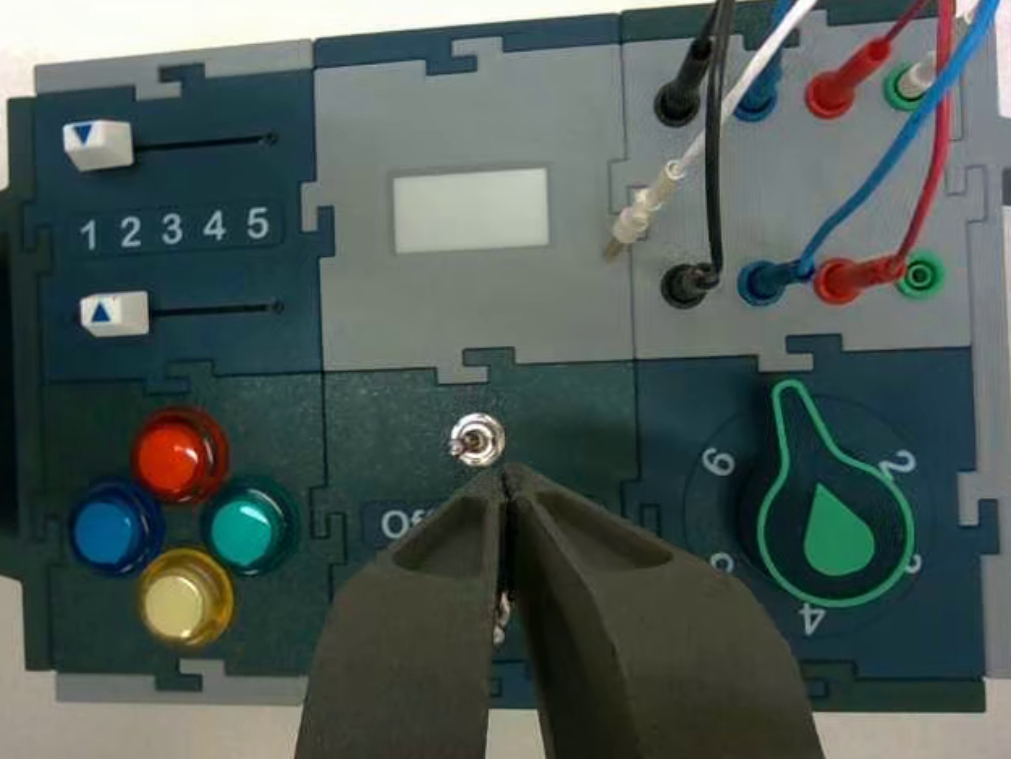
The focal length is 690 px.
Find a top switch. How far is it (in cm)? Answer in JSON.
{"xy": [474, 440], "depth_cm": 22.6}
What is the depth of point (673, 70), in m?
0.22
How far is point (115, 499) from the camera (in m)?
0.23
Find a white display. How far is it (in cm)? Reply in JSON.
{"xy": [471, 211], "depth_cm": 22.7}
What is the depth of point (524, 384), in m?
0.23
